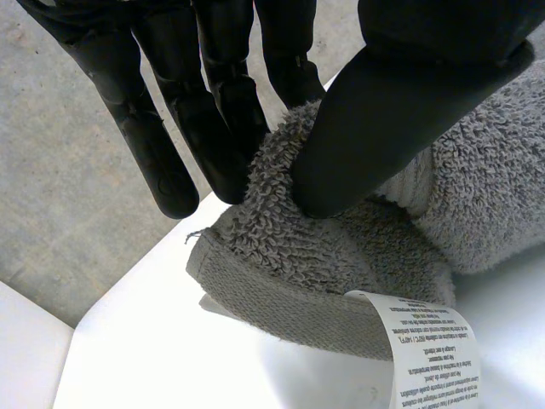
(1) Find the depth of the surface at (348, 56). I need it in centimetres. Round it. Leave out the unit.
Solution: 78
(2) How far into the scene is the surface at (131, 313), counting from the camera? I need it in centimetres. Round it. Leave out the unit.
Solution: 52
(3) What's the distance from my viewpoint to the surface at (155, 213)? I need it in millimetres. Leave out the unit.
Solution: 670
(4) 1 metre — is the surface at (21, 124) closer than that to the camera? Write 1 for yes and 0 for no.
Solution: 1
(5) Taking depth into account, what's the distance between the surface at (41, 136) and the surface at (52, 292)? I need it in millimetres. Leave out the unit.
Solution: 287
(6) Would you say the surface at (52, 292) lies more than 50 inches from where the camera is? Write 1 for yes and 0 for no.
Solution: 0
